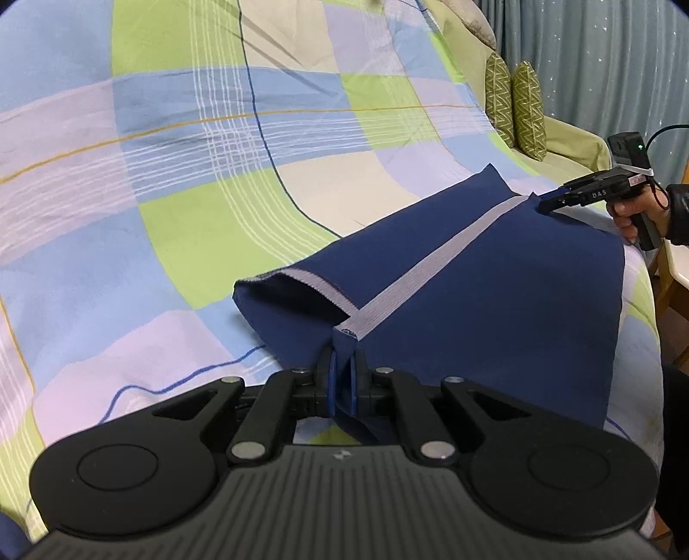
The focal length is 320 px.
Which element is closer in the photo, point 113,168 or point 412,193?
point 113,168

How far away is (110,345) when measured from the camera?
19.1 centimetres

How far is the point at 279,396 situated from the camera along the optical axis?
87mm

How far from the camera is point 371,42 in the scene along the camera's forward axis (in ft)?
1.533

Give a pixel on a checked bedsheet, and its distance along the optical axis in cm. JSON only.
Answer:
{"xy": [216, 173], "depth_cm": 32.3}

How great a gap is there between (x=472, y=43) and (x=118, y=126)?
0.985 metres

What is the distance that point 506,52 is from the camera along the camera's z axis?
1141 mm

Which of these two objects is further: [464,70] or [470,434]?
[464,70]

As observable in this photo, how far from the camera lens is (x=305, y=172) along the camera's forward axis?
1.301 ft

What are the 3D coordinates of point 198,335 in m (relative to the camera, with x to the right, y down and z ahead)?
(-0.102, 0.037, 0.207)

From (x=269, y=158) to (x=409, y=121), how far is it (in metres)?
0.291

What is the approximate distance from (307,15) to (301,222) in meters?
0.346

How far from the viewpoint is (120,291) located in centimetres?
24.1

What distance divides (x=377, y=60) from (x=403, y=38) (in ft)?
0.419

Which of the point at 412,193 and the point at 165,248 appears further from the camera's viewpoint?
the point at 412,193

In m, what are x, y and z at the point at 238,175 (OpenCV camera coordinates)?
(-0.121, -0.121, 0.342)

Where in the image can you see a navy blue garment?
(495, 293)

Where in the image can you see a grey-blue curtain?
(603, 55)

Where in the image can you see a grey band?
(431, 266)

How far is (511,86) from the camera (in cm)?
89.6

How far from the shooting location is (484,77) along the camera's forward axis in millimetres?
867
